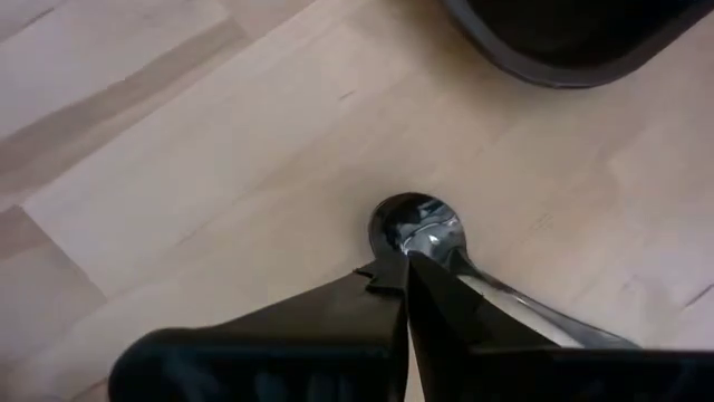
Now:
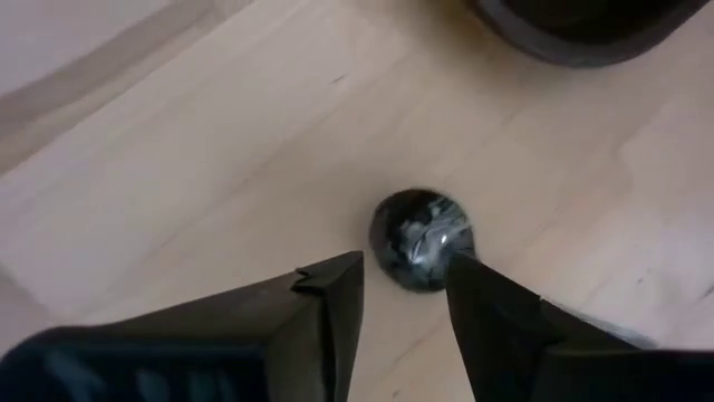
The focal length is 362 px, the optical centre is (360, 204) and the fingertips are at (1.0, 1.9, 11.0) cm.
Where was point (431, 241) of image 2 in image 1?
[422, 238]
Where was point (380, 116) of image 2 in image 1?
[381, 129]
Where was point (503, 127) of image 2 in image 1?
[495, 141]
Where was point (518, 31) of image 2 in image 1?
[505, 57]
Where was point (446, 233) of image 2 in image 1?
[435, 232]
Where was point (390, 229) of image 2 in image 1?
[385, 227]
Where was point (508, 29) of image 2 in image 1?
[496, 55]
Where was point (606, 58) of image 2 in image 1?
[587, 82]
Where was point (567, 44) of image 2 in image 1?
[552, 68]
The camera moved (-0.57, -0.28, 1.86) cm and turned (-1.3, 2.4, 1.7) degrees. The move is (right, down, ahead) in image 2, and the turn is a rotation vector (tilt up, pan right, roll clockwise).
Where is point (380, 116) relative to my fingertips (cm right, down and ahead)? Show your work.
Same point in image 1: (381, 129)
Lens distortion: small
With the camera's turn undone = (381, 129) rotated by (1.3, -2.4, -1.7) degrees = (364, 120)
Shift in x = 364 - 380 = -16 px
Pixels from centre = 364 - 360 = 4 px
Depth = (focal length * move right - pixels from centre * move ahead) / shift = (362 * (-0.57) - 4 * 1.86) / (-16) = (-206.34 - 7.44) / (-16) = -213.78 / (-16) = 13.4 cm
Right of the camera = (x - centre x) * depth / focal length = (380 - 360) * 13.4 / 362 = 0.7 cm
Down from the camera = (y - centre y) * depth / focal length = (116 - 204) * 13.4 / 362 = -3.3 cm
From the fingertips = (right, down, depth) - fingertips = (0.7, -3.3, 13.4) - (1.0, 1.9, 11.0) = (-0.3, -5.2, 2.4) cm
Between the fingers? no
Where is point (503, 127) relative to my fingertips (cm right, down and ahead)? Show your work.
Same point in image 1: (495, 141)
Lens distortion: small
With the camera's turn undone = (495, 141) rotated by (1.3, -2.4, -1.7) degrees = (477, 130)
Shift in x = 477 - 503 = -26 px
Pixels from centre = 477 - 360 = 117 px
Depth = (focal length * move right - pixels from centre * move ahead) / shift = (362 * (-0.57) - 117 * 1.86) / (-26) = (-206.34 - 217.62) / (-26) = -423.96 / (-26) = 16.3 cm
Right of the camera = (x - centre x) * depth / focal length = (503 - 360) * 16.3 / 362 = 6.4 cm
Down from the camera = (y - centre y) * depth / focal length = (127 - 204) * 16.3 / 362 = -3.5 cm
From the fingertips = (right, down, depth) - fingertips = (6.4, -3.5, 16.3) - (1.0, 1.9, 11.0) = (5.4, -5.4, 5.3) cm
Between the fingers? no
